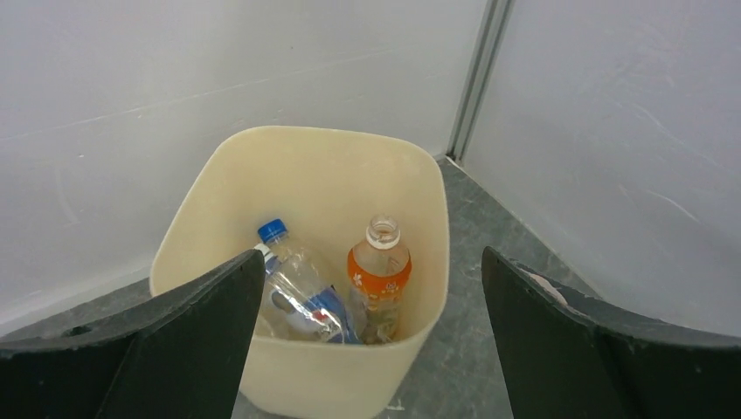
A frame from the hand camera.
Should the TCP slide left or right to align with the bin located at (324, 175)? Left
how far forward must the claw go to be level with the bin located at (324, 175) About 0.200 m
